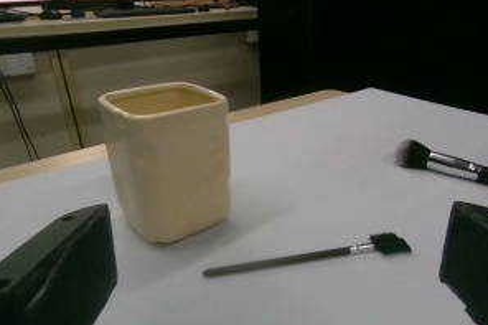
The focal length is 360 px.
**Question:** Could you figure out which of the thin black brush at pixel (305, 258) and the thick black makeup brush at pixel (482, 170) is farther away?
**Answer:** the thick black makeup brush

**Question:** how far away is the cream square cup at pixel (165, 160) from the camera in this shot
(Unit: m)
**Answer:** approx. 0.248 m

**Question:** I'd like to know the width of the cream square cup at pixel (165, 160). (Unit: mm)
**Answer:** approx. 94 mm

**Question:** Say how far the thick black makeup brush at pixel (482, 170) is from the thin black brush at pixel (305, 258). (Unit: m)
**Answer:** approx. 0.233 m

